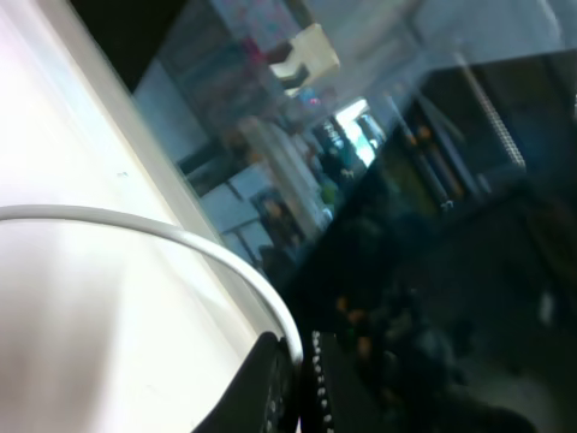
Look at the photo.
camera distance: the spot at x=522, y=225 less than the spot at x=49, y=100? Yes or no?

No.

Please identify which of the spot at x=75, y=268 and the spot at x=511, y=271 is nearest the camera.

The spot at x=75, y=268.

Tell me the distance between the camera and the spot at x=27, y=52. (Unit: mm)

350 mm.

is the spot at x=103, y=251 further away than 600 mm from cam
Yes or no?

No.

